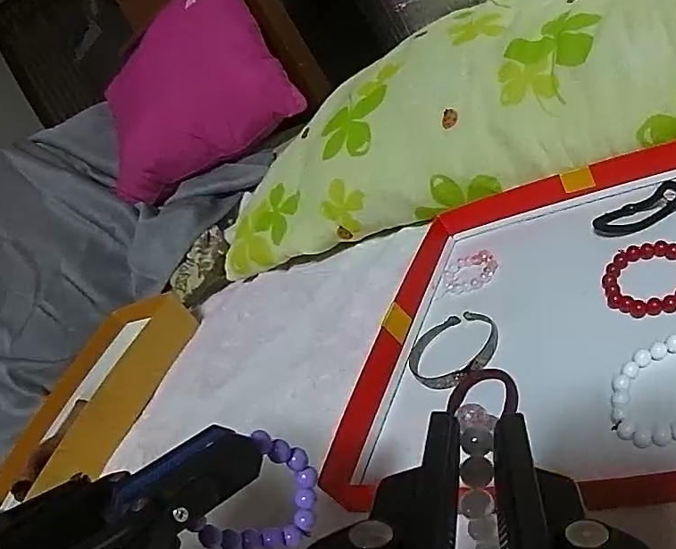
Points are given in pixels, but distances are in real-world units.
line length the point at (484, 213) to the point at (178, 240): 52.2 cm
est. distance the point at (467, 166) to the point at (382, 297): 13.9 cm
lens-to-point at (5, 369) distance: 70.2 cm
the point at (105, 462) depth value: 56.9 cm
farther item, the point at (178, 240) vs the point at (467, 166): the point at (178, 240)
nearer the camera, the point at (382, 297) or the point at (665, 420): the point at (665, 420)
